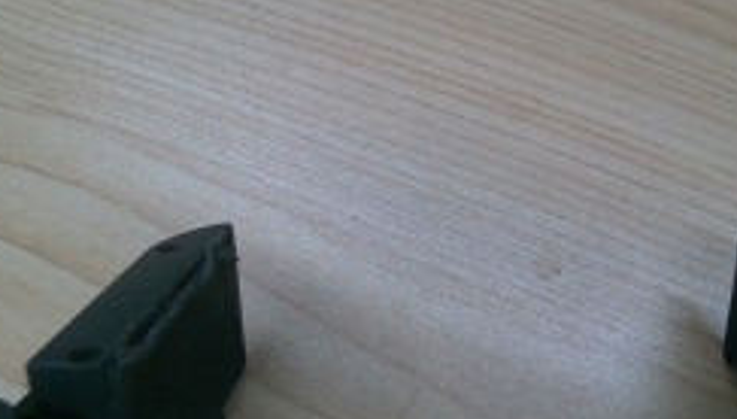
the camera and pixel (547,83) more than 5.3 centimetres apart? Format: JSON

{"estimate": true}

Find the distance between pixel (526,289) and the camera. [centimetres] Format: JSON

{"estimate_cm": 10.7}

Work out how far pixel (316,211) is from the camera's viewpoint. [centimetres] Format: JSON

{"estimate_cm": 11.7}

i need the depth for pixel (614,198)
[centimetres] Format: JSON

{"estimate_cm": 11.4}

